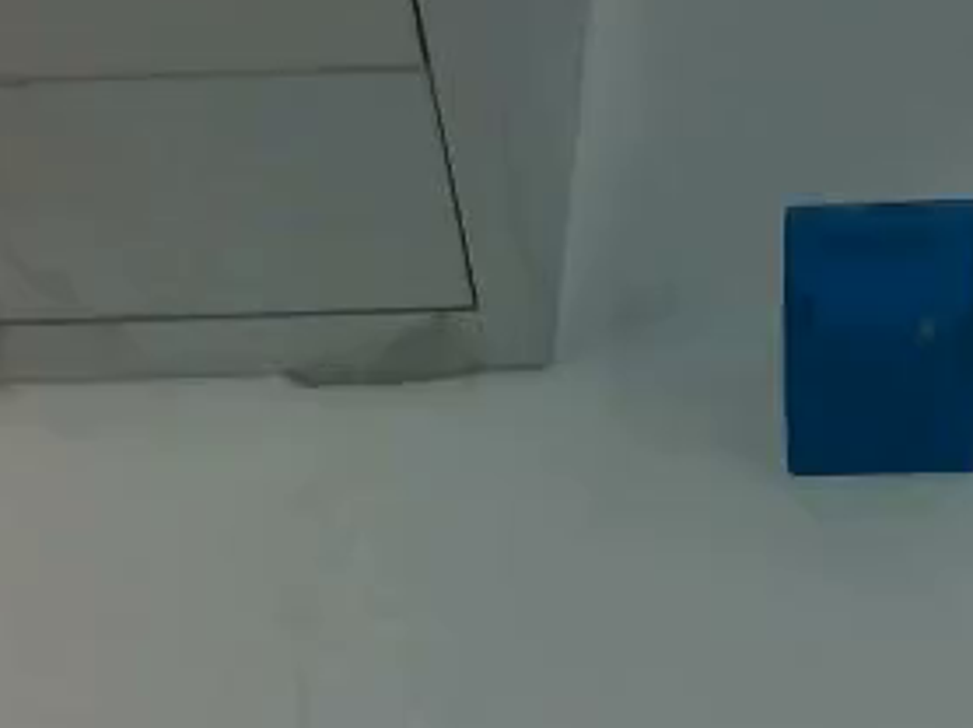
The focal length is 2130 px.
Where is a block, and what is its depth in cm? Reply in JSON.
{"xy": [887, 334], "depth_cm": 50.9}
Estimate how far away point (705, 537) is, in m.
0.537
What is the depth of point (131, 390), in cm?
58.6
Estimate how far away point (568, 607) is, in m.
0.524
